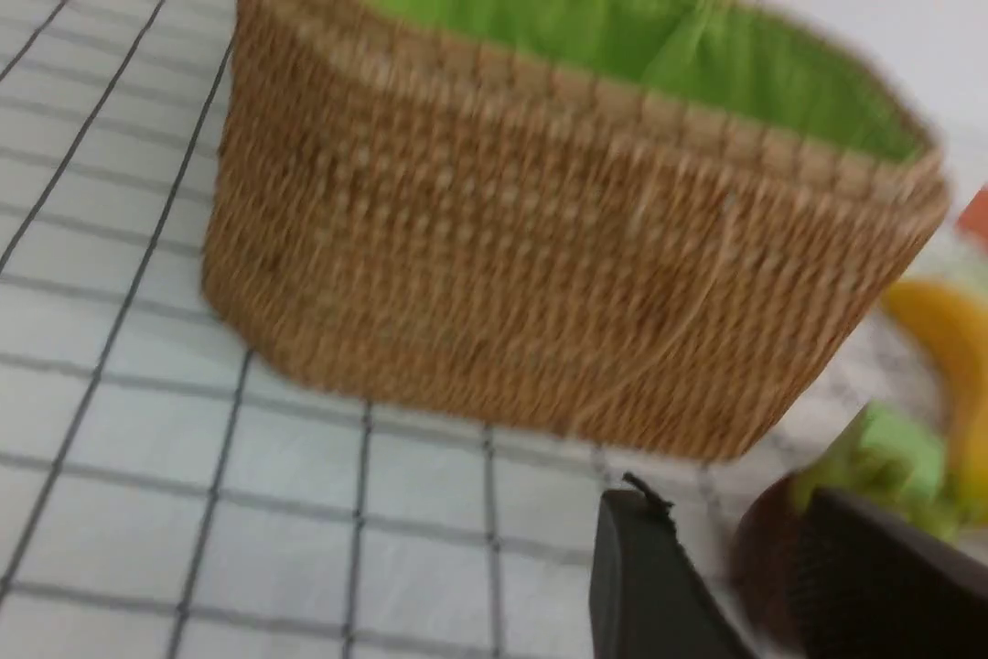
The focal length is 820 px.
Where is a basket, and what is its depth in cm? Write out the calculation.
Pixel: (550, 256)
Edges: (219, 160), (914, 257)
Span in pixels = sqrt((914 - 219)**2 + (257 - 160)**2) = 702 px
Real span ~ 24.4 cm
Distance from the camera = focal length * real span / span in pixels = 820 * 24.4 / 702 = 28.5 cm
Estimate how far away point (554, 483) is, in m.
0.304
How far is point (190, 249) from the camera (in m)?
0.342
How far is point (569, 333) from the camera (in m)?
0.297
